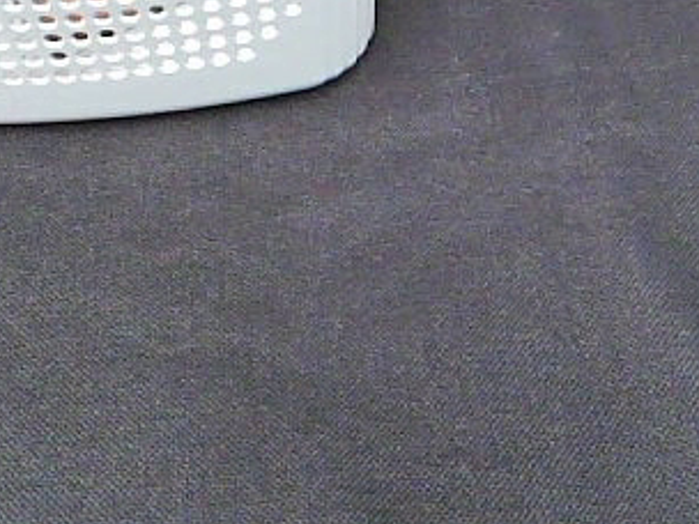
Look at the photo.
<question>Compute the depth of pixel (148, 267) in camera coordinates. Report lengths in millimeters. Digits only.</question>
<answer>403</answer>
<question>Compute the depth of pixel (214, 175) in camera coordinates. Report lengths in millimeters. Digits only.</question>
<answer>423</answer>
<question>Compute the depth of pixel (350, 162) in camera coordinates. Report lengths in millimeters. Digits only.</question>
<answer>422</answer>
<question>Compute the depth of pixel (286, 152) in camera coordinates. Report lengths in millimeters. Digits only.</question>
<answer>426</answer>
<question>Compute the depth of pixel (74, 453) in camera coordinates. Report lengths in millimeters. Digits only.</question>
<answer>369</answer>
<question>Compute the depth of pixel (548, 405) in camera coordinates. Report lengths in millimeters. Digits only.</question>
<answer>367</answer>
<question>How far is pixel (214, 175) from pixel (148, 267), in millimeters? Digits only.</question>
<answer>45</answer>
